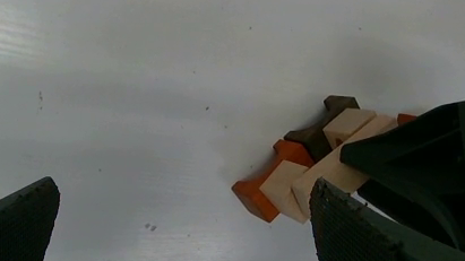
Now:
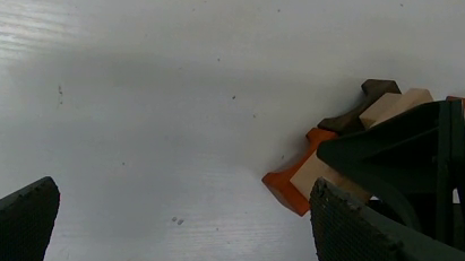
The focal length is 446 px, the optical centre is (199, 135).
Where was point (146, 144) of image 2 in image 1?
[122, 151]
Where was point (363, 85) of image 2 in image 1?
[325, 100]
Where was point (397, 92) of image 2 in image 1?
[356, 107]
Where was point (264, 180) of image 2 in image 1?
[233, 188]
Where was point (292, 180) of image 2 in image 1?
[261, 188]
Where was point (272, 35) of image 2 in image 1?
[243, 51]
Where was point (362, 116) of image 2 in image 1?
[325, 129]
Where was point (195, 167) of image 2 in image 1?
[168, 175]
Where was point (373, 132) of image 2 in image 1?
moved
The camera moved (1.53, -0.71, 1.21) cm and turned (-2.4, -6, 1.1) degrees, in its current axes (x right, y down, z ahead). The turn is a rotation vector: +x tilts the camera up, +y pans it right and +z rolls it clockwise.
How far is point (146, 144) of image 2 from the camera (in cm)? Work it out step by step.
Same point in image 1: (122, 151)
Lens distortion: small
Without the rotation = (122, 151) rotated by (2.4, 6, -1.1) degrees = (170, 133)
Shift in x = 170 - 146 = 24 px
Pixels from centre = 170 - 199 = -29 px
Depth = (focal length * move right - pixels from centre * move ahead) / shift = (446 * 1.53 - (-29) * 1.21) / 24 = (682.38 - (-35.09)) / 24 = 717.47 / 24 = 29.9 cm
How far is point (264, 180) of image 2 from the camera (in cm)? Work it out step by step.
Same point in image 1: (233, 188)
Lens distortion: small
Without the rotation = (233, 188) rotated by (2.4, 6, -1.1) degrees = (281, 169)
Shift in x = 281 - 264 = 17 px
Pixels from centre = 281 - 199 = 82 px
Depth = (focal length * move right - pixels from centre * move ahead) / shift = (446 * 1.53 - 82 * 1.21) / 17 = (682.38 - 99.22) / 17 = 583.16 / 17 = 34.3 cm
